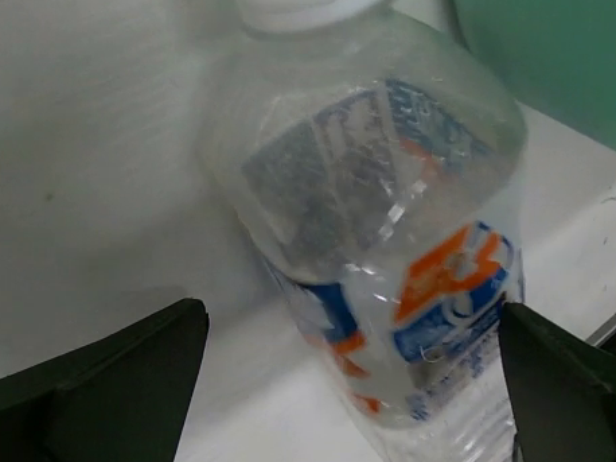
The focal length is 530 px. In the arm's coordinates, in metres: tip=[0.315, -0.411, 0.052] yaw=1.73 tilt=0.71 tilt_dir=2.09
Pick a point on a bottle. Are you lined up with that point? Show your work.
Bottle: at (365, 147)
Spot straight below the gripper: (348, 312)
Error right in the picture ≈ -0.007 m, after correcting for the viewing angle (in raw pixels, the point is right of the landing spot)
Error up in the picture ≈ 0.059 m
Picture right, in the arm's axes = (cos(yaw), sin(yaw)) = (cos(1.73), sin(1.73)) = (-0.159, 0.987)
Picture up, in the arm's axes = (-sin(yaw), cos(yaw)) = (-0.987, -0.159)
Move = error right × picture right + error up × picture up = -0.007 × (-0.159, 0.987) + 0.059 × (-0.987, -0.159) = (-0.057, -0.016) m
Target = tip + move = (0.315, -0.411) + (-0.057, -0.016) = (0.258, -0.427) m
Length of the move = √((-0.057)² + (-0.016)²) = 0.059 m
Lined up (within 0.02 m)? 0.059 ≥ 0.02, so no
